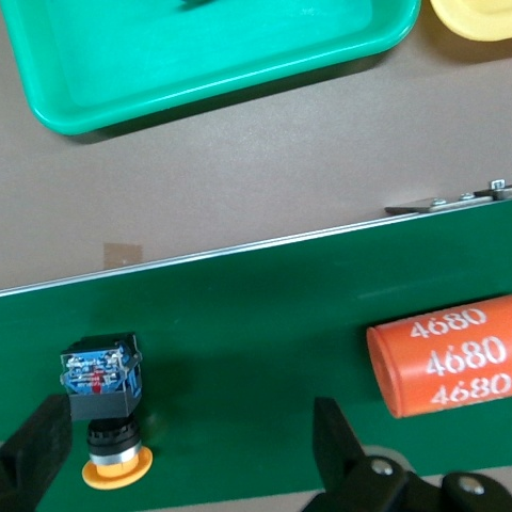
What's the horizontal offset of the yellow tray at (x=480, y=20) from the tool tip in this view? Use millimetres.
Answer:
That's 160 millimetres to the right.
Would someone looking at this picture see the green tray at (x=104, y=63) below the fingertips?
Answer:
No.
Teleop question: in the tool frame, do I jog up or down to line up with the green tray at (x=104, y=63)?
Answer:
In gripper coordinates, pointing straight at the green tray at (x=104, y=63) requires the gripper to move up.
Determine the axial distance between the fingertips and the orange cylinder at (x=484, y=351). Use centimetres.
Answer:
About 2.8 centimetres, forward only.
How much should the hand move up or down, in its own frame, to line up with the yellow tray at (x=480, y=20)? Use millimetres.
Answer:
The up/down move of the end effector in its own frame that lines it up with the yellow tray at (x=480, y=20) is 187 millimetres up.
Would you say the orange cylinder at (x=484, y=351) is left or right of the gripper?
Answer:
For the orange cylinder at (x=484, y=351), it's right.
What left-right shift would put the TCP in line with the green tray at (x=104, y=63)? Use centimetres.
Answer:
Roughly 7.1 centimetres to the left for the green tray at (x=104, y=63).
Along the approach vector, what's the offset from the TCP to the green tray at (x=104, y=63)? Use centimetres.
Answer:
14.3 centimetres from the fingertips.
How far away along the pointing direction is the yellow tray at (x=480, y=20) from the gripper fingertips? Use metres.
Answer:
0.092 metres forward.
